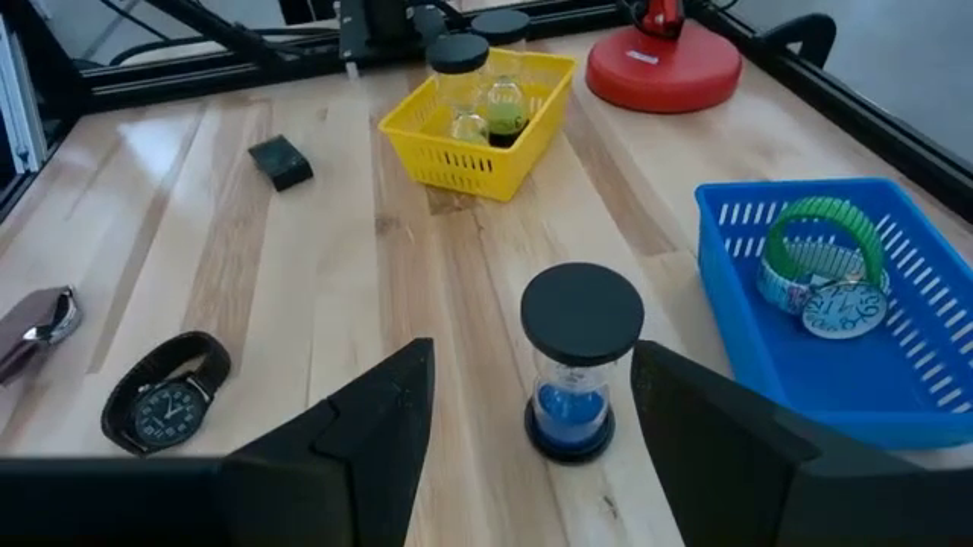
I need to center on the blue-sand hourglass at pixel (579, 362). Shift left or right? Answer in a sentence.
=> To reach the blue-sand hourglass at pixel (579, 362), the hand has to go right.
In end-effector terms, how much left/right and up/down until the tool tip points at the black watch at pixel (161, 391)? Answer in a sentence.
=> Before approaching the black watch at pixel (161, 391), the arm must first move 18.1 cm to the left and 9.0 cm down.
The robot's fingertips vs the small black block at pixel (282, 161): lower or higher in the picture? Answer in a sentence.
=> In the picture, the robot's fingertips appear lower than the small black block at pixel (282, 161).
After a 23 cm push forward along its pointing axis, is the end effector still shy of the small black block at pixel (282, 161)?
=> yes
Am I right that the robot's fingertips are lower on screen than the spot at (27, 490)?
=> No.
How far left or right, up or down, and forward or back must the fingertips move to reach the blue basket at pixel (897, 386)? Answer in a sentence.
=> The displacement from the fingertips to the blue basket at pixel (897, 386) in the end-effector frame is 20.2 cm to the right, 8.6 cm down and 12.3 cm forward.
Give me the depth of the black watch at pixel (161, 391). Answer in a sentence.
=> Along the camera's viewing axis, the black watch at pixel (161, 391) is 25.6 cm out.
